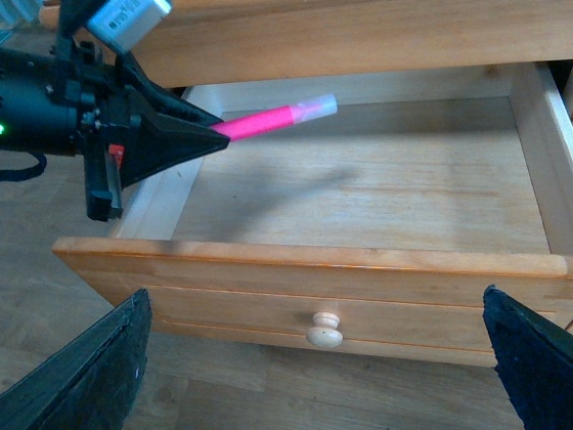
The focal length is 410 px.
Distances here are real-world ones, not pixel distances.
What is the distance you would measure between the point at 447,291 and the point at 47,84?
0.24m

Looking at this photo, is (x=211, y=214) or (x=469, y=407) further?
(x=469, y=407)

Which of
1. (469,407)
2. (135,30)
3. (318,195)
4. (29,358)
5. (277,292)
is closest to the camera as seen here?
(135,30)

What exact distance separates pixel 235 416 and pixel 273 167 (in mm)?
376

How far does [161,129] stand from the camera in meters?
0.24

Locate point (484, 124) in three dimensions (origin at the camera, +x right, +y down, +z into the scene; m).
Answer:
(0.202, -0.093, 0.417)

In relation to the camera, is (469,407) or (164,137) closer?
(164,137)

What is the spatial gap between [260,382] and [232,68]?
45.8 centimetres

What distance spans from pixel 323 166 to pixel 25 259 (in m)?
0.77

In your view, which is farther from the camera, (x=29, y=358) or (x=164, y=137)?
(x=29, y=358)

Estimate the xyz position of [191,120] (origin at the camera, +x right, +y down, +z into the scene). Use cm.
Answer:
(-6.5, -6.5, 27.7)

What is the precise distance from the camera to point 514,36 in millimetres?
287

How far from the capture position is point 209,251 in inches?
9.90

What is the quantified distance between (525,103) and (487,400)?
1.259 ft

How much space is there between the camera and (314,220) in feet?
1.26

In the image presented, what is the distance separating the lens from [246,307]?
0.971 feet

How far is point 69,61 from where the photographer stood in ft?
0.69

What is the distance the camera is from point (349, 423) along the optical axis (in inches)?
21.76

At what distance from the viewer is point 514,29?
283mm

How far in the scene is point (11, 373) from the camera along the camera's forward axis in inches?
27.87

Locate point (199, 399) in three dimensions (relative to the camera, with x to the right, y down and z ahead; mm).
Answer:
(-131, 277, 608)

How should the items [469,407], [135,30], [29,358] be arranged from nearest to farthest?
[135,30]
[469,407]
[29,358]
